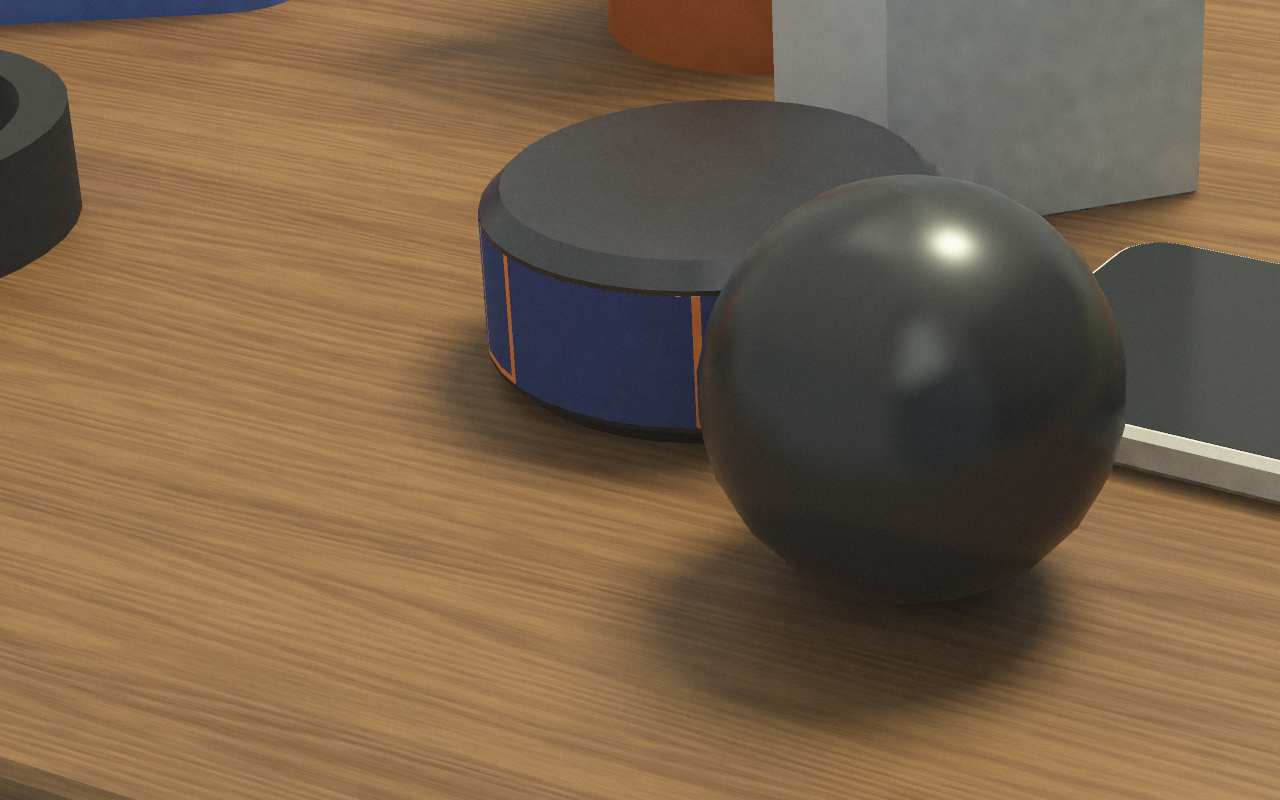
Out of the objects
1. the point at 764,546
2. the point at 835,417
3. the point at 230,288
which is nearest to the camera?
the point at 835,417

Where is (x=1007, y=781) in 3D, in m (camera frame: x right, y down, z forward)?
(0.053, 0.055, 0.448)

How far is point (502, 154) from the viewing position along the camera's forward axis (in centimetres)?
67.7

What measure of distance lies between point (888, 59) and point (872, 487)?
168mm

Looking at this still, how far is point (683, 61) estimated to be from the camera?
0.72m

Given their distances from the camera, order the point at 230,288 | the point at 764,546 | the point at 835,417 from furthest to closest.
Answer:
the point at 230,288 → the point at 764,546 → the point at 835,417

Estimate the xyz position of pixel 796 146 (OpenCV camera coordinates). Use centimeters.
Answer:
(2.9, -4.7, 57.8)

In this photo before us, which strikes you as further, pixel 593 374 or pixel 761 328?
pixel 593 374

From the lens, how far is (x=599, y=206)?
0.56m

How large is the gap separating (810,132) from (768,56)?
0.430ft

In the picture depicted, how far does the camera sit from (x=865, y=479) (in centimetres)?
45.9

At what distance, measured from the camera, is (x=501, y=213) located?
0.56 m

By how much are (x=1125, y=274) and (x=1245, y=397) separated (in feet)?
0.18

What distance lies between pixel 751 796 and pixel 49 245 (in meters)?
0.25

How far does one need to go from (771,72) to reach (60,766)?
30.4 centimetres

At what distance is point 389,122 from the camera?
697mm

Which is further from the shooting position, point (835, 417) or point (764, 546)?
point (764, 546)

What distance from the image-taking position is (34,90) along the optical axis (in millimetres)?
657

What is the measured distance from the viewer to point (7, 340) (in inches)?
23.68

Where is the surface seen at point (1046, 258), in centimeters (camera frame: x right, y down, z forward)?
(6.1, -2.1, 46.8)

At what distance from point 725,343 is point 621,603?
0.166ft

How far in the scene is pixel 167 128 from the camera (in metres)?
0.70
